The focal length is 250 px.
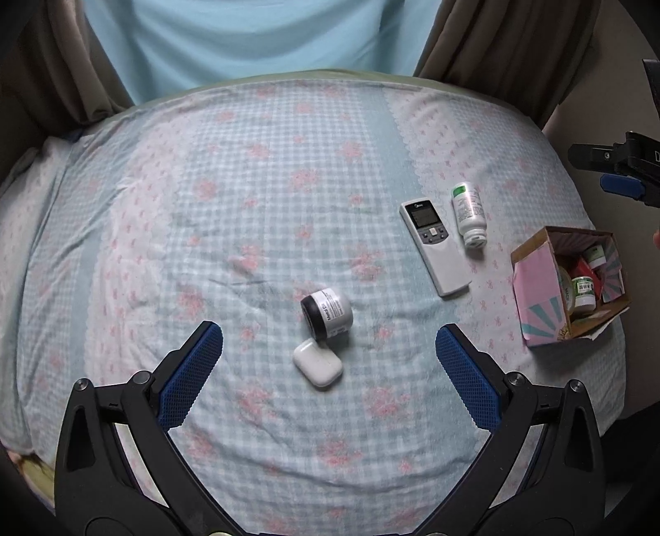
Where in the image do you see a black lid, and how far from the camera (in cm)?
[315, 317], 26.7 cm

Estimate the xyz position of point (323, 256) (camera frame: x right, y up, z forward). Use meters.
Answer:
(-0.010, -0.004, 0.351)

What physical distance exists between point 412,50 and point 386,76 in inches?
10.14

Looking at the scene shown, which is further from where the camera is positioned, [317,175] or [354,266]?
[317,175]

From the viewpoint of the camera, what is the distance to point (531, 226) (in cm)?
39.5

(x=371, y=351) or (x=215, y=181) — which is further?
(x=215, y=181)

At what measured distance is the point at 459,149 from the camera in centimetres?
46.3

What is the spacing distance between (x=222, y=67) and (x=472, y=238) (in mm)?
942

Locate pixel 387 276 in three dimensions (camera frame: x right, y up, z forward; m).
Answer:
(0.078, -0.031, 0.344)

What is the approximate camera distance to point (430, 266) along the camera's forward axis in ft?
1.12

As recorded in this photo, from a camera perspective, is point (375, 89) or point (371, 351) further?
point (375, 89)

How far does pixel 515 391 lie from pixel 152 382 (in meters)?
0.12

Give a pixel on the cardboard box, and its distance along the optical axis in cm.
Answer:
[536,288], 29.2 cm

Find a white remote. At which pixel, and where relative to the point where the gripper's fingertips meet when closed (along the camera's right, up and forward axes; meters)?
[435,246], offset (0.153, 0.045, 0.220)

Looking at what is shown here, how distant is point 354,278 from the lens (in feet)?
1.12

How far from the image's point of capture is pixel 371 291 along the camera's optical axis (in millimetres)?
335

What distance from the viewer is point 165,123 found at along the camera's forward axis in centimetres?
45.8

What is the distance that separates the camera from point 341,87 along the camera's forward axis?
516mm

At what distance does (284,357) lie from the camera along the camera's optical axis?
0.954 ft

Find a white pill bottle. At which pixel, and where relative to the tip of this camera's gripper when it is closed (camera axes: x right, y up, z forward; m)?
(468,214), offset (0.215, 0.096, 0.223)

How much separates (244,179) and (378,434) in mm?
427

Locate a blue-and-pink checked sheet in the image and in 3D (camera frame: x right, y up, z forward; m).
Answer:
(247,185), at (-0.135, 0.110, 0.391)

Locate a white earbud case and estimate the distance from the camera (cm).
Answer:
[317, 361], 27.5 cm
